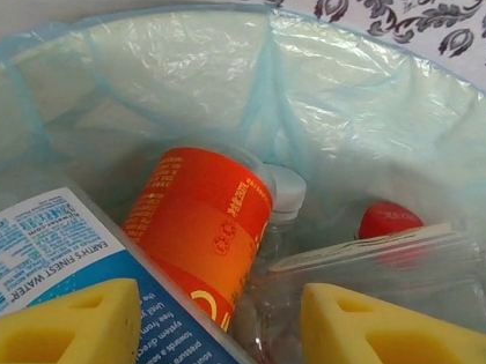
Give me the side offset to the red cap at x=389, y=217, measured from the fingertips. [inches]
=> Right: 3 inches
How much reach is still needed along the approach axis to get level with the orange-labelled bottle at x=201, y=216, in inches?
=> ~3 inches
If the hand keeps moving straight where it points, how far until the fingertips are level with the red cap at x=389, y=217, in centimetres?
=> ~11 centimetres
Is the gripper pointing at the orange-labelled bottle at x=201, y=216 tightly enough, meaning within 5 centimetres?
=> Yes
